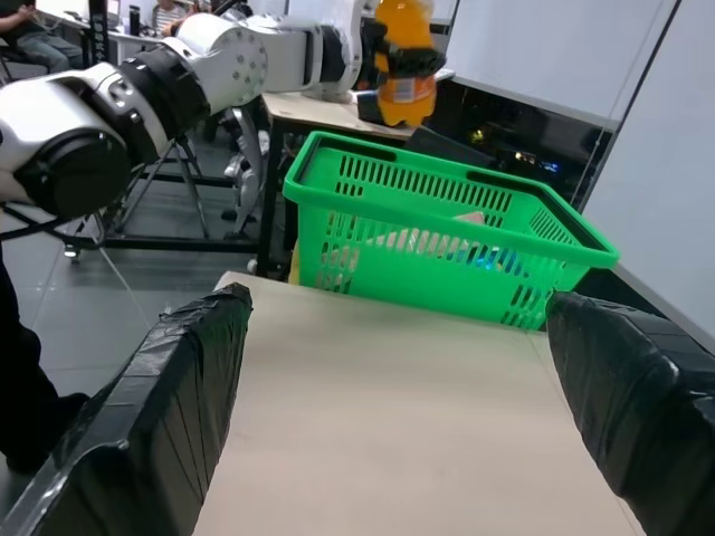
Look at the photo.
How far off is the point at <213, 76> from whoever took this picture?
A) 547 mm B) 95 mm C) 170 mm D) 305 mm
D
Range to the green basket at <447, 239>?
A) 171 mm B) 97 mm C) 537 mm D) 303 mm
C
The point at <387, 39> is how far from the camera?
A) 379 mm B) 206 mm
A
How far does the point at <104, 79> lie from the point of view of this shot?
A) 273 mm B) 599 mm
A
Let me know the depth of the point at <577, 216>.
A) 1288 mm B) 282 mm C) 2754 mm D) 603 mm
D
